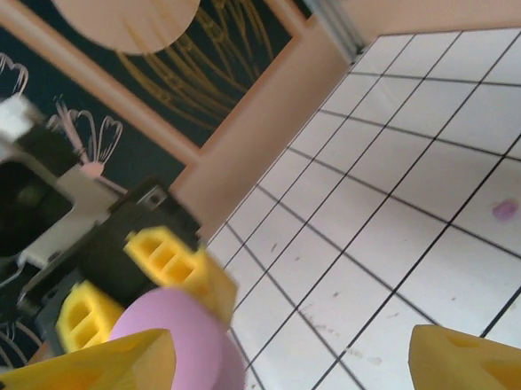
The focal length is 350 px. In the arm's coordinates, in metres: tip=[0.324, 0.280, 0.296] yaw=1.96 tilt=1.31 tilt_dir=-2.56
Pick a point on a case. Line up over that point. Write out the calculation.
Case: at (182, 363)
Going straight down, the gripper lands: below the picture
Offset right in the picture ≈ -0.047 m
Offset up in the picture ≈ 0.007 m
Picture right, in the arm's axes = (cos(yaw), sin(yaw)) = (cos(1.96), sin(1.96)) = (-0.379, 0.925)
Picture up, in the arm's axes = (-sin(yaw), cos(yaw)) = (-0.925, -0.379)
Move = offset right · picture right + offset up · picture up = -0.047 · (-0.379, 0.925) + 0.007 · (-0.925, -0.379) = (0.011, -0.046) m
Goal = tip + move = (0.324, 0.280) + (0.011, -0.046) = (0.335, 0.234) m
Length of the move = √(0.011² + (-0.046)²) = 0.047 m
Lined up already (within 0.02 m)? 0.047 ≥ 0.02, so no
